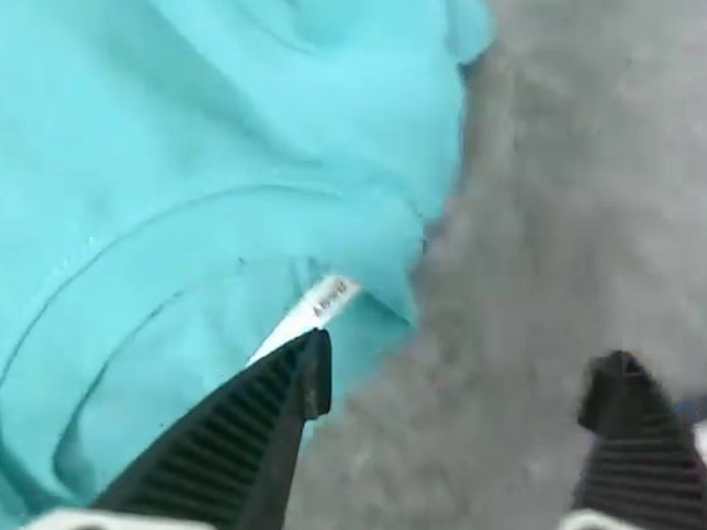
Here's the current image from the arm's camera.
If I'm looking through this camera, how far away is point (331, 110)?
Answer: ~153 millimetres
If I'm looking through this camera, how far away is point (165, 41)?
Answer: ~146 millimetres
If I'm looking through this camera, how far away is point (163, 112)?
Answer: ~148 millimetres
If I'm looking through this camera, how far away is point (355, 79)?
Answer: ~152 millimetres
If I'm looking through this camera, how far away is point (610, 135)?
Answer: ~173 millimetres
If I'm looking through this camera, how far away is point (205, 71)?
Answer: ~149 millimetres
